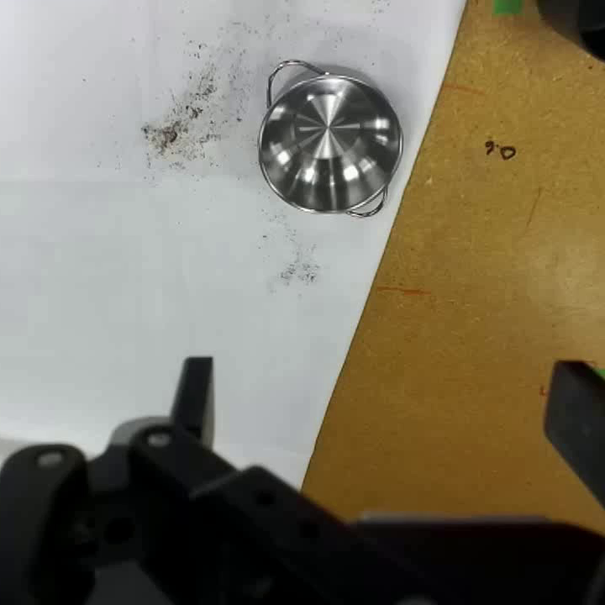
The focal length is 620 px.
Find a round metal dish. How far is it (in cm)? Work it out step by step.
Location: (331, 124)
Opposite edges: (261, 129), (400, 151)
Size in pixels = sqrt((400 - 261)^2 + (151 - 129)^2) = 141 px
Actual size ≈ 12.3 cm
Depth = focal length * actual size / size in pixels = 620 * 12.3 / 141 = 54.1 cm
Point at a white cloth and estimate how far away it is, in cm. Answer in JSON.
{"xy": [2, 246], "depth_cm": 65.3}
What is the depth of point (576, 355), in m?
0.697
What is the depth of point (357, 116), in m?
0.528
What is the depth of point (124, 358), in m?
0.732
